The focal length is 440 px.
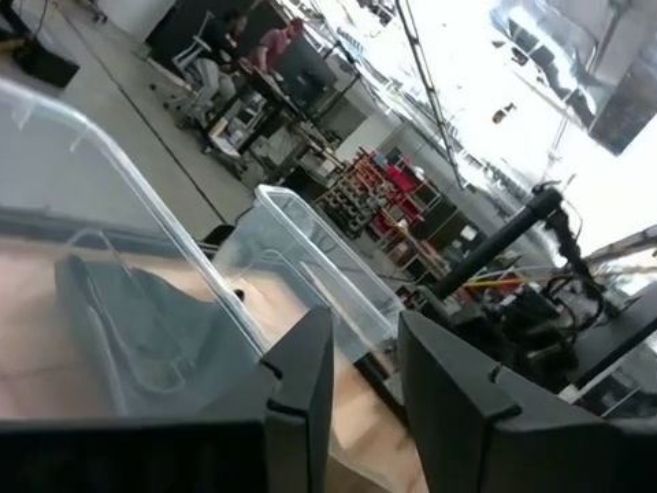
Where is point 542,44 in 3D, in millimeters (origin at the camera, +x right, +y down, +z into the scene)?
(1476, -1390, 3031)

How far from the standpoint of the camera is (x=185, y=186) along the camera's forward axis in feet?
9.222

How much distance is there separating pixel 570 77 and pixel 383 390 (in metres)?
3.163

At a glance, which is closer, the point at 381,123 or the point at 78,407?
the point at 78,407

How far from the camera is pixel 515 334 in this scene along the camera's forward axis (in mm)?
614

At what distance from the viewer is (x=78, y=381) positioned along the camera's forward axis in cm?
32.4

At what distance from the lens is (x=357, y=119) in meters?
4.445

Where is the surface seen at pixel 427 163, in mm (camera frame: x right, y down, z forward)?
(985, -821, 4403)

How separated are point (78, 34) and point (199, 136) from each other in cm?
114.8

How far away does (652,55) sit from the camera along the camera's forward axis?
229.1 cm

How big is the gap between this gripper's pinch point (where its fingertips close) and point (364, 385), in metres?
0.650

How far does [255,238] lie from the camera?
518 mm

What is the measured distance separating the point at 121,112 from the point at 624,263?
388.4cm

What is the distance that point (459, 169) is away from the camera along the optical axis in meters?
4.327

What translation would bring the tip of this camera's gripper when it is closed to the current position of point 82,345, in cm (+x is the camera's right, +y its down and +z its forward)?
(-20.7, 5.9, 24.3)

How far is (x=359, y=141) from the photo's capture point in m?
4.444

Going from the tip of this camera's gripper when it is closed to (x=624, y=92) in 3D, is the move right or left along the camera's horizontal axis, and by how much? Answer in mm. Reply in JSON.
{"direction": "right", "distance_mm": 1789}

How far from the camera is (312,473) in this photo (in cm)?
6.7

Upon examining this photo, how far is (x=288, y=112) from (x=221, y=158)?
2.117ft

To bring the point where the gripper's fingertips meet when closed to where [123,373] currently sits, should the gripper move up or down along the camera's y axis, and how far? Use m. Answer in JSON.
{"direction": "down", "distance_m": 0.084}

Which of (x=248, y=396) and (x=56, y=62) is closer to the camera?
(x=248, y=396)

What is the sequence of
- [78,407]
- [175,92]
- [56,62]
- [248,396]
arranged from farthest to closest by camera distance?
[175,92] → [56,62] → [78,407] → [248,396]

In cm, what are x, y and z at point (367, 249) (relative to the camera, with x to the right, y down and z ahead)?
(37.3, 3.4, 424.5)

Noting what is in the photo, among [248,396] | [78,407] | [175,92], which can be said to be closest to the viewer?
[248,396]

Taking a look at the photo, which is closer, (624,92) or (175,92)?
(624,92)

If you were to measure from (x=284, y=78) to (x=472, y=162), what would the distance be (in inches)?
79.06

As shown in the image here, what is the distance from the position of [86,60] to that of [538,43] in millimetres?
3167
